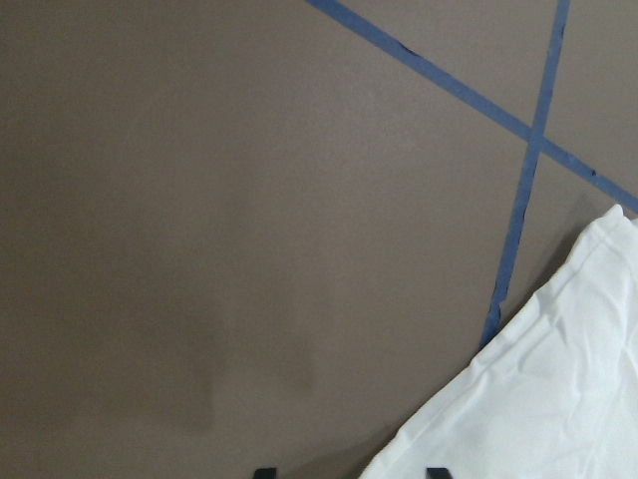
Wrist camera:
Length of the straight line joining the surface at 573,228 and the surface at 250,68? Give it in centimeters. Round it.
21

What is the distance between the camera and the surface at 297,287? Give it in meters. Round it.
0.20

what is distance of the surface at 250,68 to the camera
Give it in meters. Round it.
0.20

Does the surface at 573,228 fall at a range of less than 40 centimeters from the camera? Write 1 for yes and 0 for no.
1

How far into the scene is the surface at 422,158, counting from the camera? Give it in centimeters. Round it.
24

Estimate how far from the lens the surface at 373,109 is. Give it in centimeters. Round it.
23

